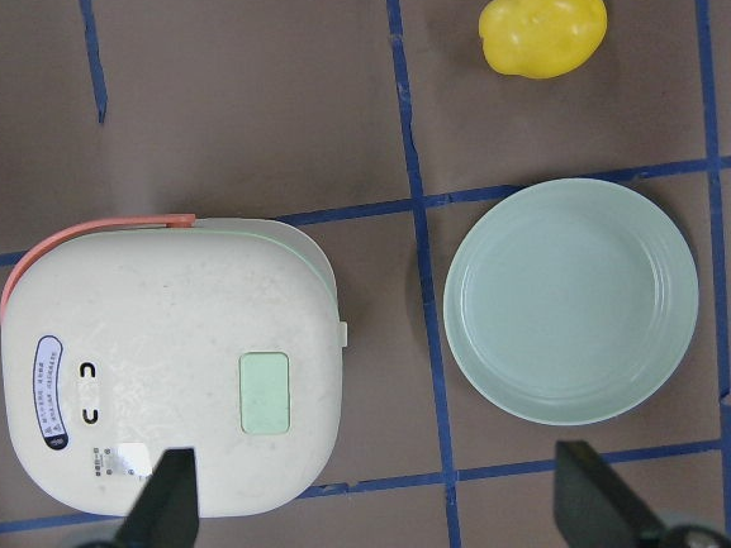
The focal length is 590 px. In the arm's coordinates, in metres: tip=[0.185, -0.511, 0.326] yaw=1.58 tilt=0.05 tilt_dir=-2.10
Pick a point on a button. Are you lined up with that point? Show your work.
Button: at (265, 370)
Going straight down, the gripper lands at: (361, 287)
Offset right in the picture ≈ -0.052 m
Offset up in the picture ≈ -0.017 m
Picture right, in the arm's axes = (cos(yaw), sin(yaw)) = (cos(1.58), sin(1.58)) = (-0.009, 1.000)
Picture up, in the arm's axes = (-sin(yaw), cos(yaw)) = (-1.000, -0.009)
Move = offset right * picture right + offset up * picture up = -0.052 * (-0.009, 1.000) + (-0.017) * (-1.000, -0.009) = (0.017, -0.052) m
Goal = tip + move = (0.185, -0.511) + (0.017, -0.052) = (0.202, -0.563) m
Length of the move = sqrt(0.017^2 + (-0.052)^2) = 0.055 m
Lined up (within 0.02 m)? 0.055 >= 0.02, so no
